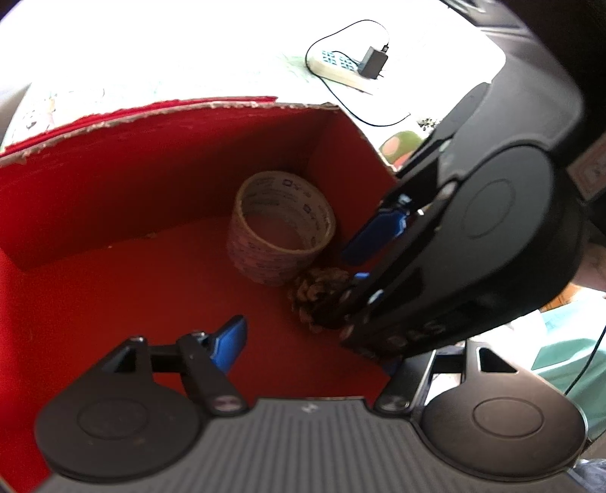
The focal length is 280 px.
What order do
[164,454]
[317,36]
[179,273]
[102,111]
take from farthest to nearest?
[317,36], [102,111], [179,273], [164,454]

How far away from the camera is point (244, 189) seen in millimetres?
216

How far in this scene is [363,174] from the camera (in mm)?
200

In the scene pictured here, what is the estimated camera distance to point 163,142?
150 millimetres

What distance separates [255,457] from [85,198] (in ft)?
0.64

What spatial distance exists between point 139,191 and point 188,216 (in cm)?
6.4

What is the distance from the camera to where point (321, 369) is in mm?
225

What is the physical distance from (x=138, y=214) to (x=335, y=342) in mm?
199

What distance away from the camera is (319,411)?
0.06m

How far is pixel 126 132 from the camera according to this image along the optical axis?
0.415 feet

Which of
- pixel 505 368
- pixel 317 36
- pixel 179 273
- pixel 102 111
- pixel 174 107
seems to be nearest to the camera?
pixel 505 368

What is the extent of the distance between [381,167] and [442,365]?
0.452ft

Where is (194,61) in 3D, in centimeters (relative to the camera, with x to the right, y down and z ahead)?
(-21.2, -34.3, 39.0)

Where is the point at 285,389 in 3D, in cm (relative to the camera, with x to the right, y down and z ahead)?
(-2.2, 11.1, 20.8)

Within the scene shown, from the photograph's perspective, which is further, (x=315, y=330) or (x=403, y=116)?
(x=403, y=116)

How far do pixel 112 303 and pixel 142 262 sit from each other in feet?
0.15

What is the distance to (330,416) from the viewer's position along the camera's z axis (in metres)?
0.06

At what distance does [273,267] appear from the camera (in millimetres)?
218

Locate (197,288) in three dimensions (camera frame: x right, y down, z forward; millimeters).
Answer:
(-96, 31, 222)

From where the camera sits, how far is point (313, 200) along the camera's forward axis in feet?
0.83

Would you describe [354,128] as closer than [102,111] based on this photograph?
Yes

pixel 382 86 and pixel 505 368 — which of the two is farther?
pixel 382 86

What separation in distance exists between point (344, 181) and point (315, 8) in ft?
1.76
